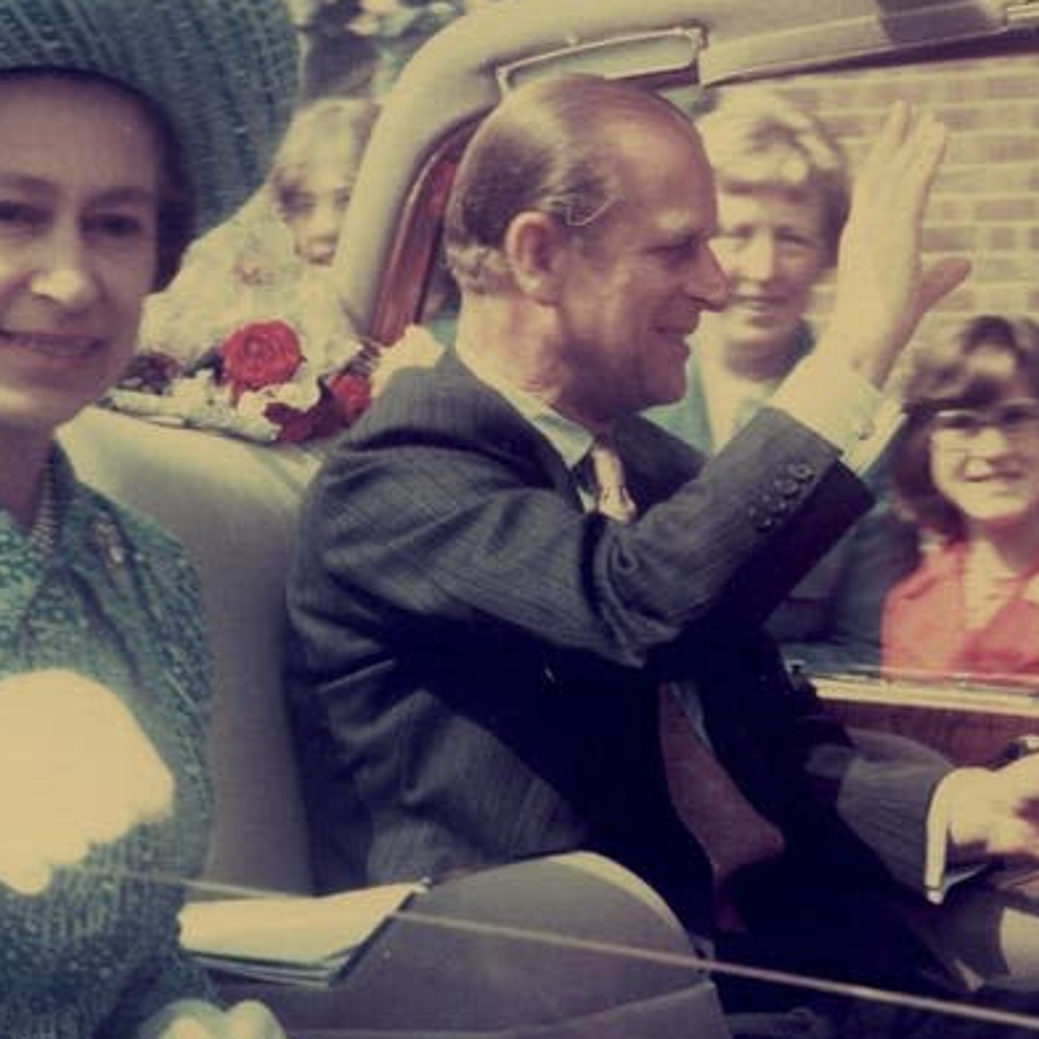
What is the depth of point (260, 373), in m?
1.933
